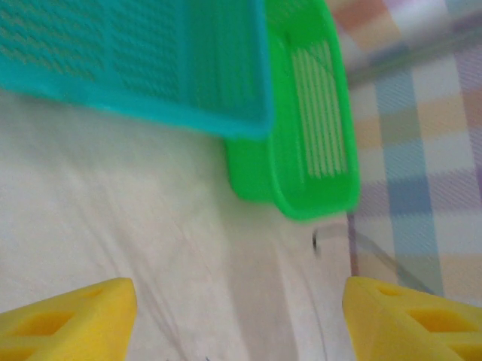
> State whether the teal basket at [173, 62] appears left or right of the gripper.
Left.
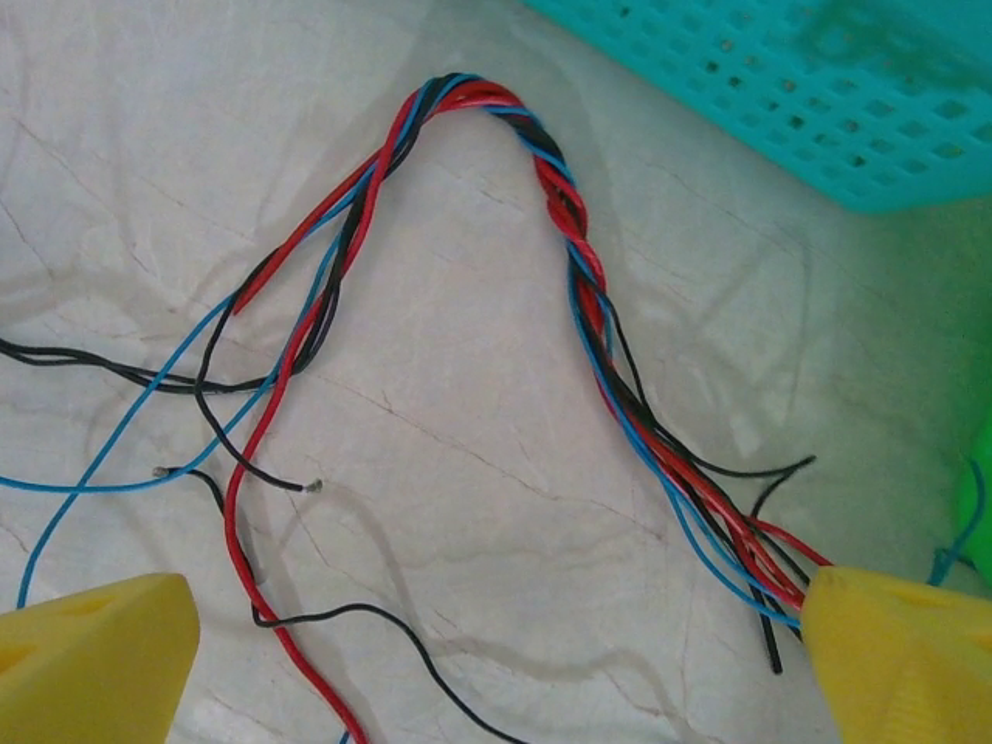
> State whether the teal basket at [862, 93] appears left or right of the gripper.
Right.
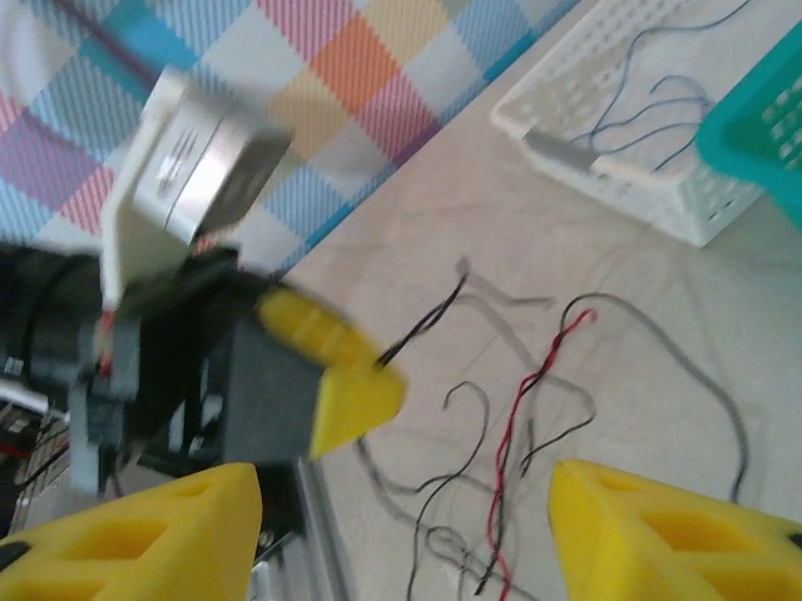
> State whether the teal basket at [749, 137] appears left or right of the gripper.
Right.
